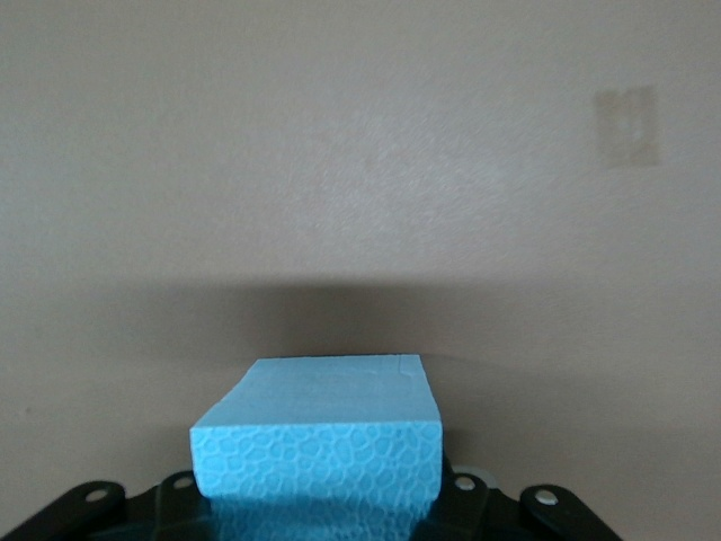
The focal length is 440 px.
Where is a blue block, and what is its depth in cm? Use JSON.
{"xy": [311, 431], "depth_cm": 10.6}
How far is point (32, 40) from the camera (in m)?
0.160
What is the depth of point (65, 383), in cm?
16.9
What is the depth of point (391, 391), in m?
0.127
